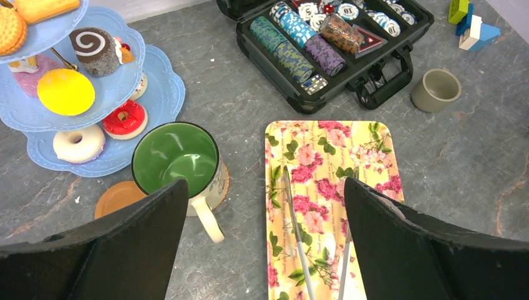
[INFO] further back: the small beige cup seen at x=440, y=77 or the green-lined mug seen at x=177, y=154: small beige cup
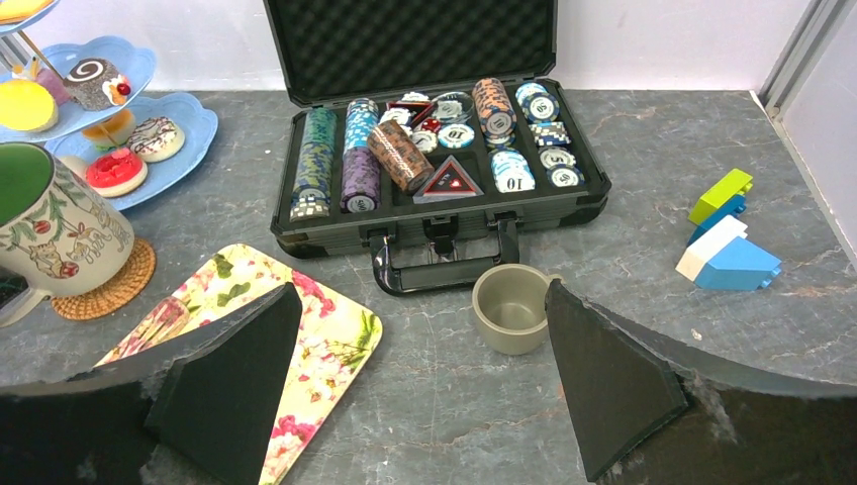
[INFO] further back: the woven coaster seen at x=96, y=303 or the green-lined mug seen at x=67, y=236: woven coaster
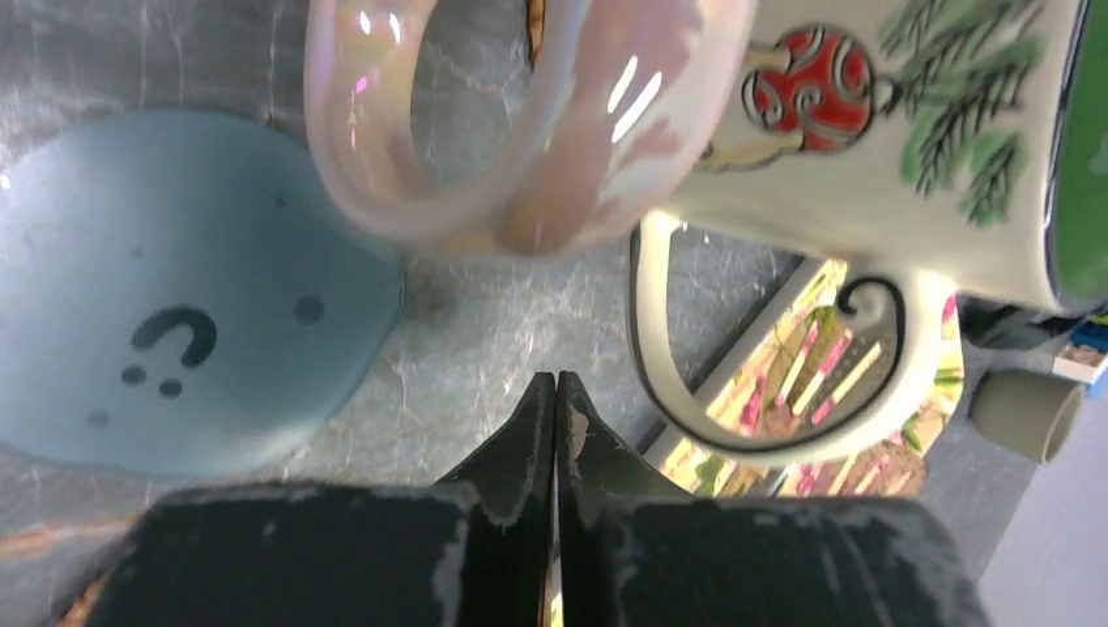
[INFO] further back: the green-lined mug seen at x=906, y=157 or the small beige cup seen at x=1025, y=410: small beige cup
